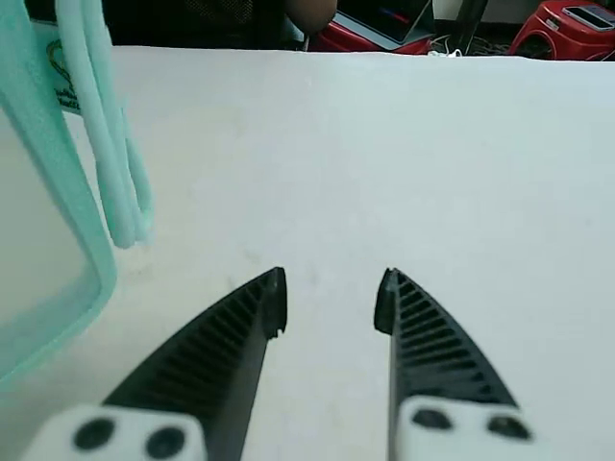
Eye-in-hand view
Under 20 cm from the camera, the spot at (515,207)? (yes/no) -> No.
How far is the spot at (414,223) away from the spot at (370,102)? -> 16.9 cm.
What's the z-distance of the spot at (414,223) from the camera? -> 31.8 cm.
